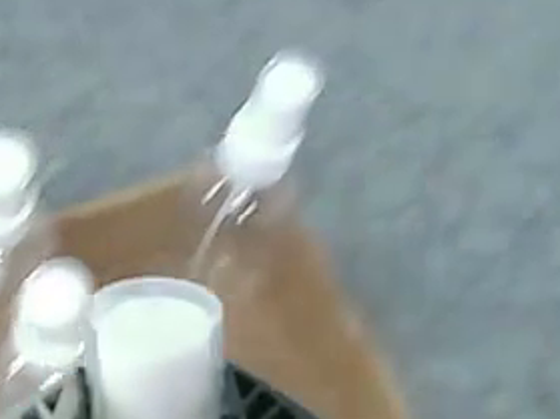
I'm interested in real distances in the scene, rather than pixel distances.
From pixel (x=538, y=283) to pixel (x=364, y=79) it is 14 centimetres.
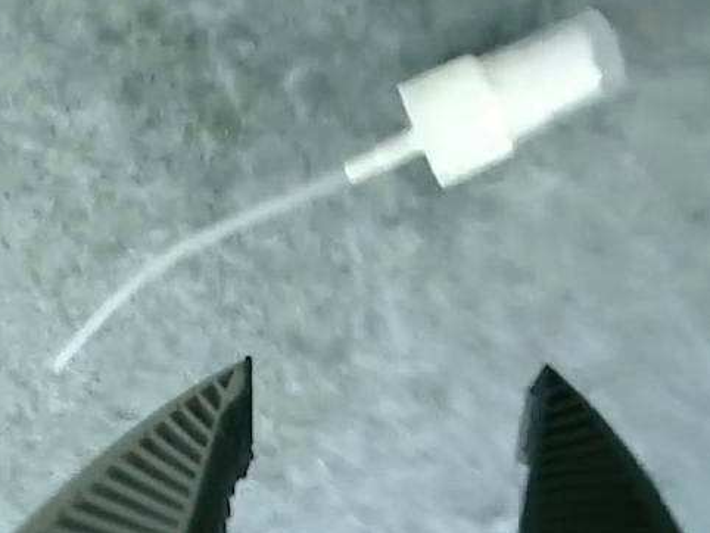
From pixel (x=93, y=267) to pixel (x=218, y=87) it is 6 centimetres.
